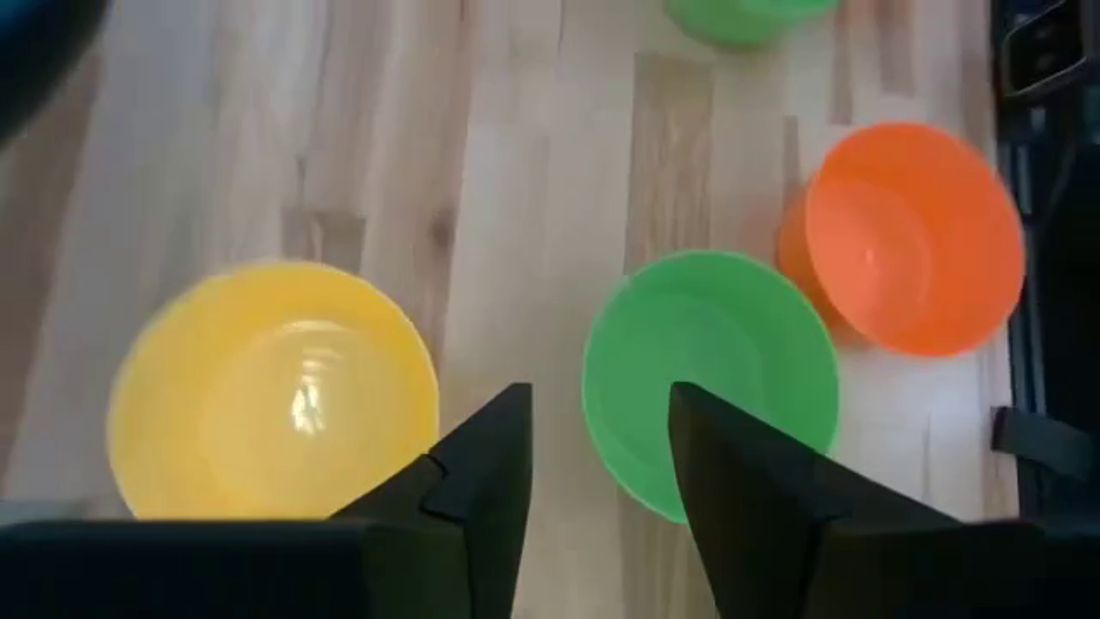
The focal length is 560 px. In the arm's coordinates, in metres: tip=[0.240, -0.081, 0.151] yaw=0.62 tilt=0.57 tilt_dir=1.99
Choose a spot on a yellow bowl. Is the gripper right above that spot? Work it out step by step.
Yellow bowl: pixel (277, 392)
Going straight down, the gripper lands at: (532, 426)
Error right in the image ≈ -0.118 m
Error up in the image ≈ 0.014 m
Image right, in the arm's axes = (cos(yaw), sin(yaw)) = (cos(0.62), sin(0.62)) = (0.814, 0.581)
Image up, in the arm's axes = (-sin(yaw), cos(yaw)) = (-0.581, 0.814)
Move = error right × image right + error up × image up = -0.118 × (0.814, 0.581) + 0.014 × (-0.581, 0.814) = (-0.104, -0.057) m
Goal = tip + move = (0.240, -0.081) + (-0.104, -0.057) = (0.136, -0.138) m
Length of the move = √((-0.104)² + (-0.057)²) = 0.119 m
Lined up (within 0.02 m)? 0.119 ≥ 0.02, so no
